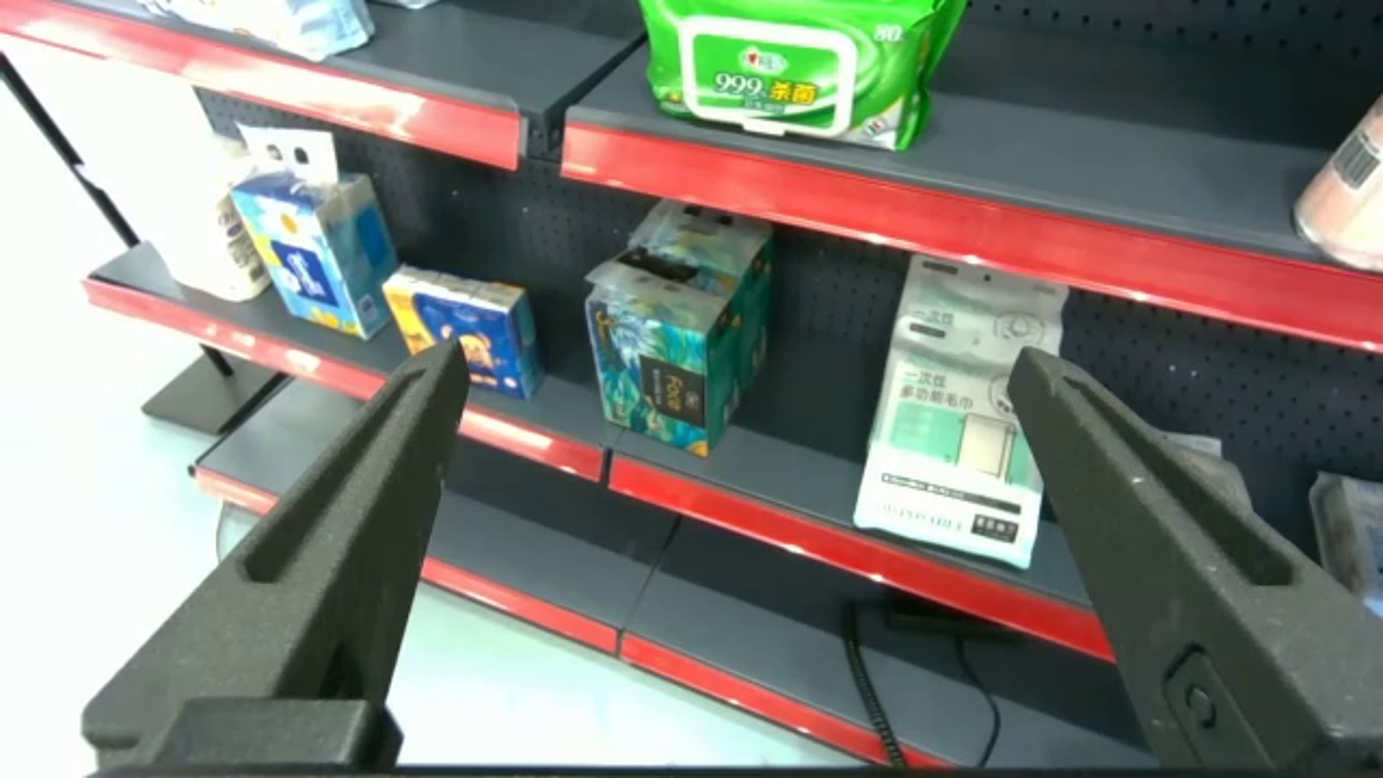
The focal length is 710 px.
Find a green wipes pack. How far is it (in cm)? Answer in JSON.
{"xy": [774, 65], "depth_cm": 43.7}
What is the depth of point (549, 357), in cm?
85.5
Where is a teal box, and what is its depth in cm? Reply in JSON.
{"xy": [314, 223], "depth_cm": 75.7}
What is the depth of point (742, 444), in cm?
77.7
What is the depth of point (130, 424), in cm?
130.0
